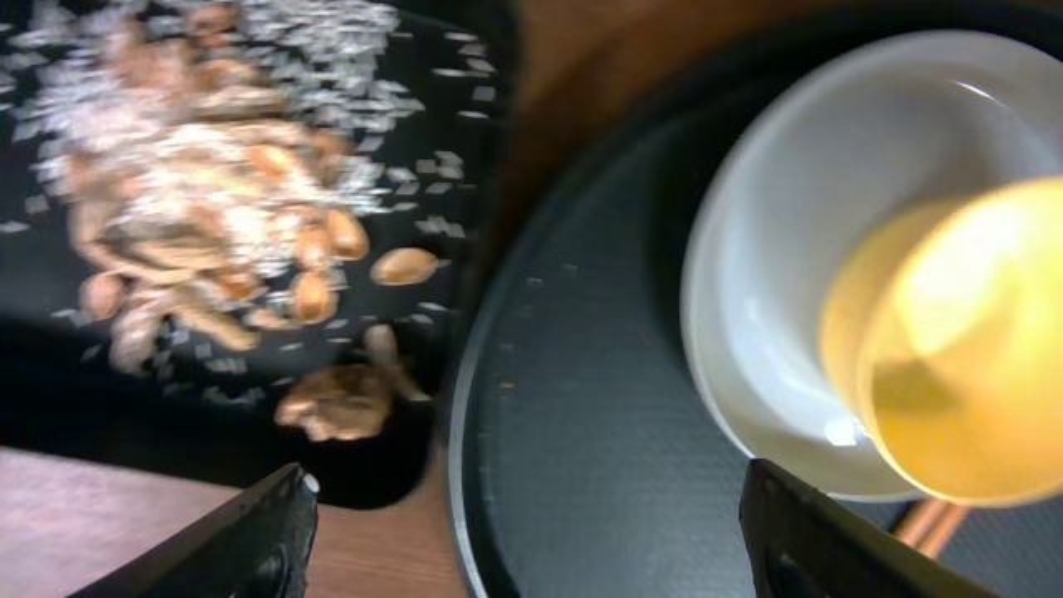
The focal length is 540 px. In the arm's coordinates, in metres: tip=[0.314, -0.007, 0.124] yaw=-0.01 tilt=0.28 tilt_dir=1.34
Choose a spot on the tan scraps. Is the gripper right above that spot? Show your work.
Tan scraps: pixel (216, 284)
Spot straight below the gripper: (510, 327)
Error right in the image ~ -0.111 m
Error up in the image ~ 0.018 m
Image right, in the arm's axes = (cos(yaw), sin(yaw)) = (cos(-0.01), sin(-0.01)) = (1.000, -0.010)
Image up, in the arm's axes = (-sin(yaw), cos(yaw)) = (0.010, 1.000)
Move = error right * image right + error up * image up = -0.111 * (1.000, -0.010) + 0.018 * (0.010, 1.000) = (-0.111, 0.019) m
Target = tip + move = (0.314, -0.007) + (-0.111, 0.019) = (0.203, 0.012) m
Distance to move = sqrt((-0.111)**2 + 0.019**2) = 0.113 m
Lined up (within 0.02 m)? 0.113 >= 0.02, so no
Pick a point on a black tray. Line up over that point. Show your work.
Black tray: pixel (100, 407)
Spot straight below the gripper: (510, 327)
Error right in the image ~ -0.156 m
Error up in the image ~ -0.029 m
Image right, in the arm's axes = (cos(yaw), sin(yaw)) = (cos(-0.01), sin(-0.01)) = (1.000, -0.010)
Image up, in the arm's axes = (-sin(yaw), cos(yaw)) = (0.010, 1.000)
Move = error right * image right + error up * image up = -0.156 * (1.000, -0.010) + (-0.029) * (0.010, 1.000) = (-0.156, -0.027) m
Target = tip + move = (0.314, -0.007) + (-0.156, -0.027) = (0.158, -0.034) m
Distance to move = sqrt((-0.156)**2 + (-0.027)**2) = 0.158 m
Lined up already (within 0.02 m)? 0.158 >= 0.02, so no
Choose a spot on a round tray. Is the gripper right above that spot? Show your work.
Round tray: pixel (580, 449)
Spot straight below the gripper: (510, 327)
Error right in the image ~ 0.032 m
Error up in the image ~ -0.056 m
Image right, in the arm's axes = (cos(yaw), sin(yaw)) = (cos(-0.01), sin(-0.01)) = (1.000, -0.010)
Image up, in the arm's axes = (-sin(yaw), cos(yaw)) = (0.010, 1.000)
Move = error right * image right + error up * image up = 0.032 * (1.000, -0.010) + (-0.056) * (0.010, 1.000) = (0.031, -0.056) m
Target = tip + move = (0.314, -0.007) + (0.031, -0.056) = (0.345, -0.063) m
Distance to move = sqrt(0.031**2 + (-0.056)**2) = 0.064 m
Lined up (within 0.02 m)? 0.064 >= 0.02, so no
